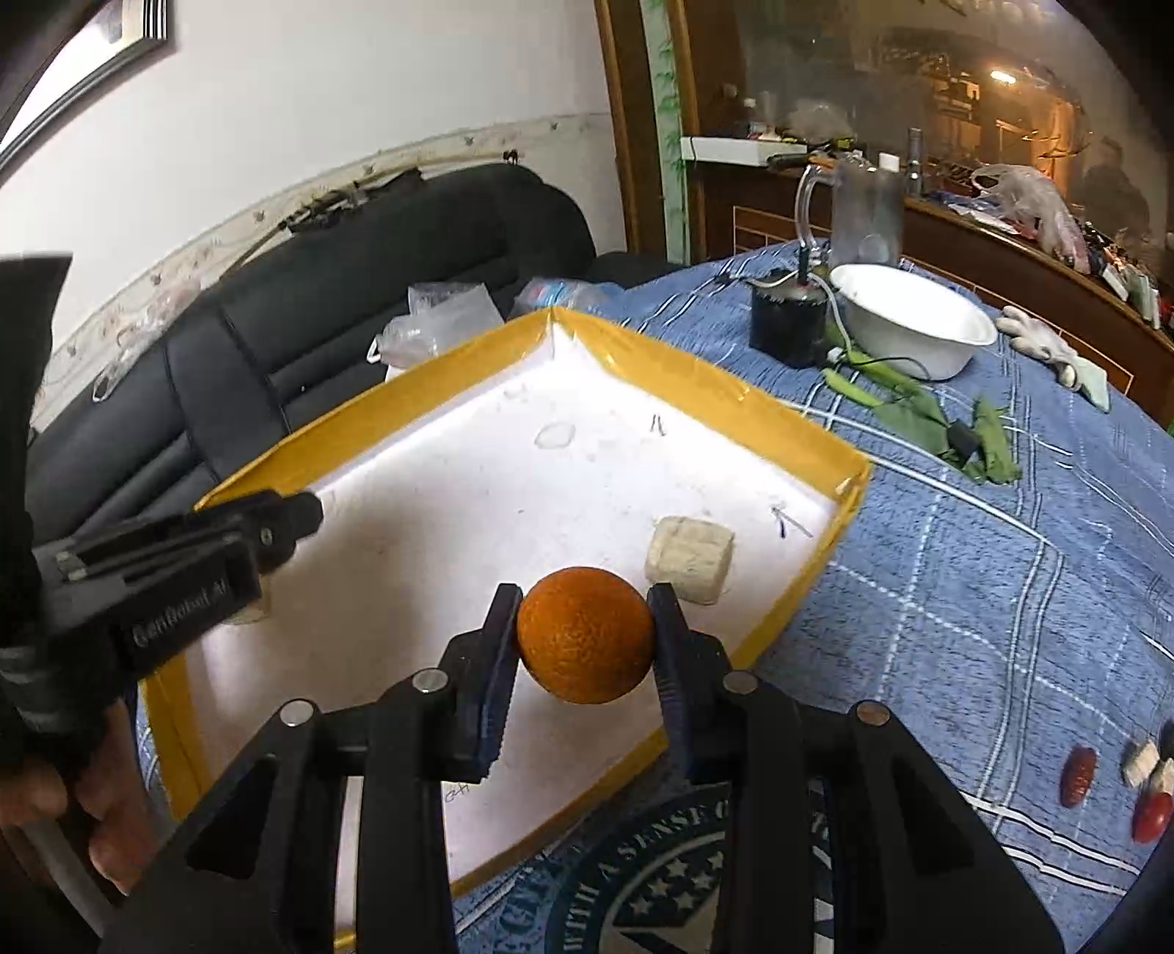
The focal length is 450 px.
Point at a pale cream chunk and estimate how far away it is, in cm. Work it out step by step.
Location: (690, 560)
Edge pixels: (648, 546), (729, 570)
Apparent span = √((729 - 648)² + (570 - 546)²) = 84 px
Actual span ≈ 3.2 cm
Depth = focal length × actual span / apparent span = 450 × 3.2 / 84 = 17.1 cm
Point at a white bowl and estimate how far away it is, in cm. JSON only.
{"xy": [914, 318], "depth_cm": 29.5}
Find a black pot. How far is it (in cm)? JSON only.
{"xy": [787, 323], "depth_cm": 27.1}
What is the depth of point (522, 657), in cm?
10.2
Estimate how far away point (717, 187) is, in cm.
87.2
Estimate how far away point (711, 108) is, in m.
0.777
